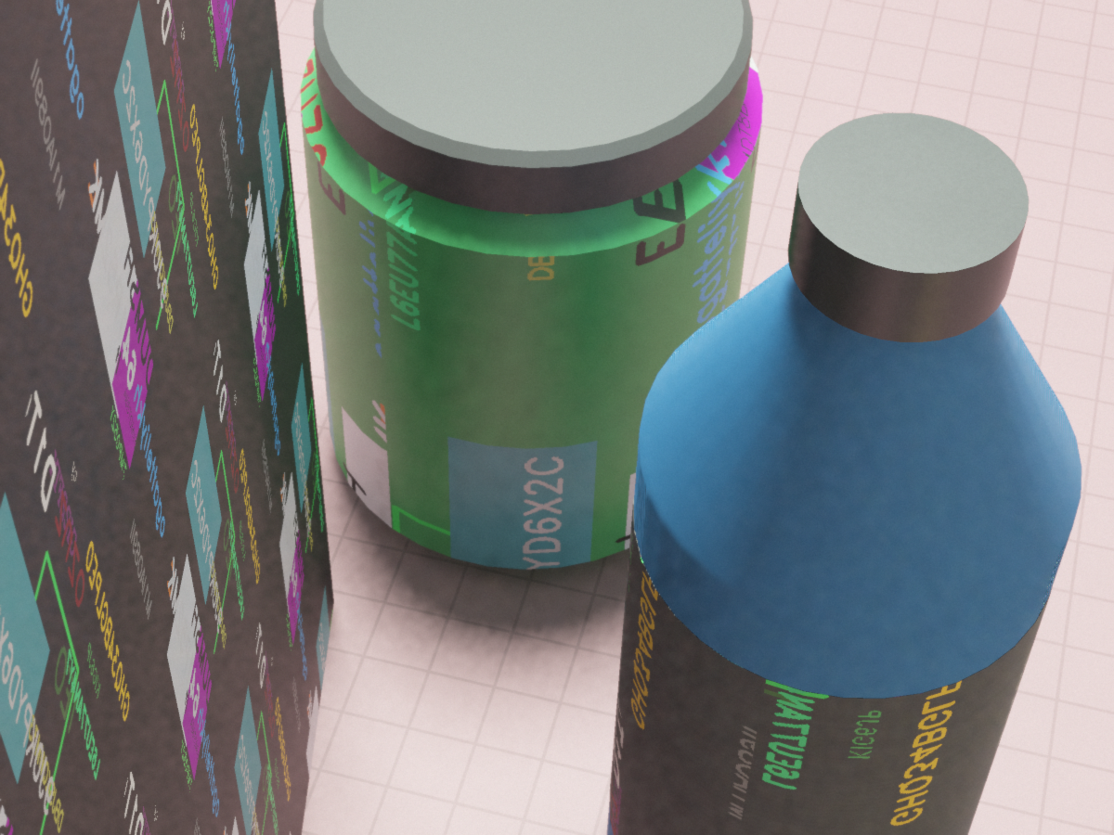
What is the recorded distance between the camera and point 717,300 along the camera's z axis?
0.413m

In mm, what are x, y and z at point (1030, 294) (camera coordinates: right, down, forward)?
(112, -29, 509)

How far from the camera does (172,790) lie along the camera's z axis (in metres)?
0.274

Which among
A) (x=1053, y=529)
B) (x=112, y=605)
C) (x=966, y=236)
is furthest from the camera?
(x=1053, y=529)

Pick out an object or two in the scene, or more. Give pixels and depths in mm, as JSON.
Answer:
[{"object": "bottle", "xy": [846, 513], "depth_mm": 293}]

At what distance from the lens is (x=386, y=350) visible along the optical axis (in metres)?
0.408

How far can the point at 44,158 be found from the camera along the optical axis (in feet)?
0.639

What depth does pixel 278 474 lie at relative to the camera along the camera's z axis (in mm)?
356

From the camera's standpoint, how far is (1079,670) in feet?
1.446

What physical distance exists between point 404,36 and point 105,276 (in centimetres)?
17.0

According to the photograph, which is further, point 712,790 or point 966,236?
point 712,790

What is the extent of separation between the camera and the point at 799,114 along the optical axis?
548 mm

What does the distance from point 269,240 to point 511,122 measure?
56 mm

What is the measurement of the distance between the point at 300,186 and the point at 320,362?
58 mm

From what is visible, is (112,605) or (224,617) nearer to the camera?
(112,605)

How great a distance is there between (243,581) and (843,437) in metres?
0.095

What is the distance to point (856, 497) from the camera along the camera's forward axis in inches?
11.51

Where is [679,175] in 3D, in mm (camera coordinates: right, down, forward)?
(22, -43, 379)
